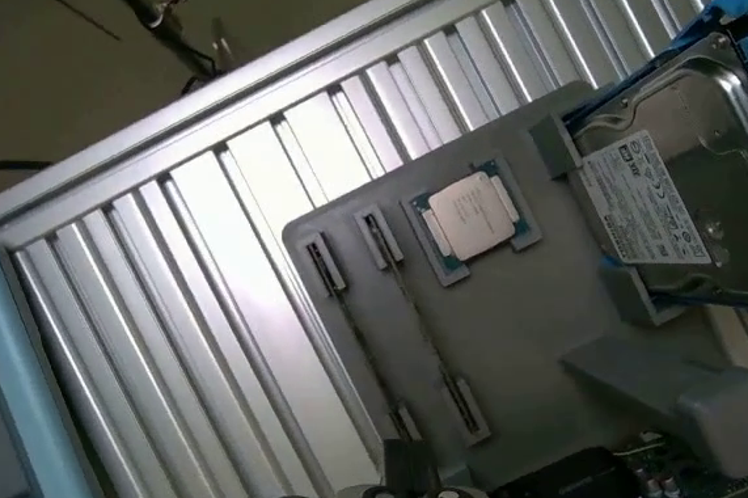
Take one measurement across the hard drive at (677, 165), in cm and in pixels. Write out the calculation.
Physical span ≈ 10.0 cm
Opposite edges: (638, 81), (742, 304)
Apparent span = √((742 − 638)² + (304 − 81)²) = 246 px
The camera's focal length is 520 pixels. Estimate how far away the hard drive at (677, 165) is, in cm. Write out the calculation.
Distance from the camera = focal length × physical span ÷ apparent span = 520 × 10.0 ÷ 246 = 21.1 cm
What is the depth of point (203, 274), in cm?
31.8
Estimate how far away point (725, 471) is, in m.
0.17
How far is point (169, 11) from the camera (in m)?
0.51
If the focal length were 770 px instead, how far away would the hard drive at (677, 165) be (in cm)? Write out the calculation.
Distance from the camera = focal length × physical span ÷ apparent span = 770 × 10.0 ÷ 246 = 31.3 cm
